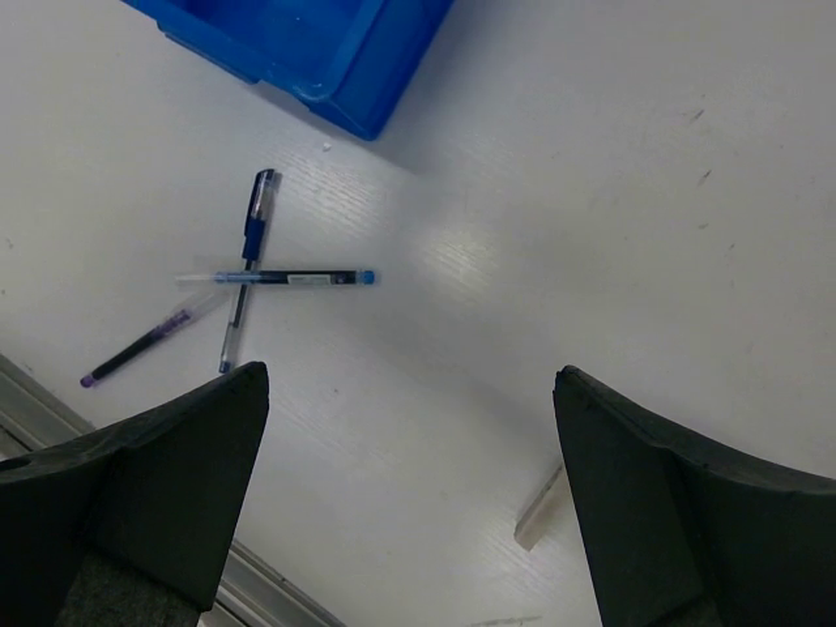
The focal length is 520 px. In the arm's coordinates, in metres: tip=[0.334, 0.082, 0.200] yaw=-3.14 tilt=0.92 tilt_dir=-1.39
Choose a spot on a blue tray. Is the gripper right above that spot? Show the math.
Blue tray: pixel (346, 55)
Spot straight below the gripper: (488, 349)
Error right in the picture ≈ -0.062 m
Error up in the picture ≈ 0.153 m
Picture right, in the arm's axes = (cos(yaw), sin(yaw)) = (cos(-3.14), sin(-3.14)) = (-1.000, -0.002)
Picture up, in the arm's axes = (-sin(yaw), cos(yaw)) = (0.002, -1.000)
Move = error right * picture right + error up * picture up = -0.062 * (-1.000, -0.002) + 0.153 * (0.002, -1.000) = (0.062, -0.153) m
Target = tip + move = (0.334, 0.082) + (0.062, -0.153) = (0.396, -0.071) m
Distance to move = sqrt(0.062^2 + (-0.153)^2) = 0.165 m
Lined up (within 0.02 m)? 0.165 >= 0.02, so no
